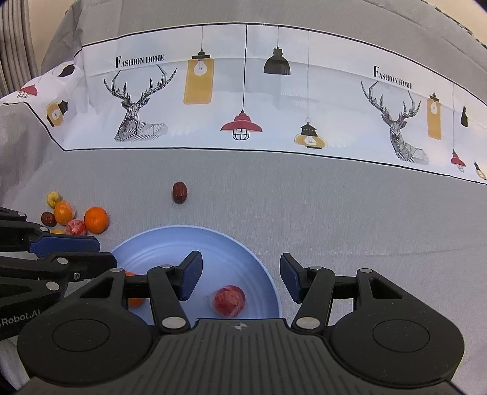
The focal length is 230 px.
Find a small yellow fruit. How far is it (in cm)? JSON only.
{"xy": [53, 197], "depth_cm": 28.3}
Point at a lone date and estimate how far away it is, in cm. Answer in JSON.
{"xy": [180, 192], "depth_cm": 31.0}
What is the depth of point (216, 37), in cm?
40.4
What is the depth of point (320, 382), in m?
0.035
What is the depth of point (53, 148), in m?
0.376
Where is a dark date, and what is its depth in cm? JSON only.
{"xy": [48, 219], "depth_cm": 25.7}
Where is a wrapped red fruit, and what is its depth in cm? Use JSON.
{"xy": [229, 300], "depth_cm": 19.6}
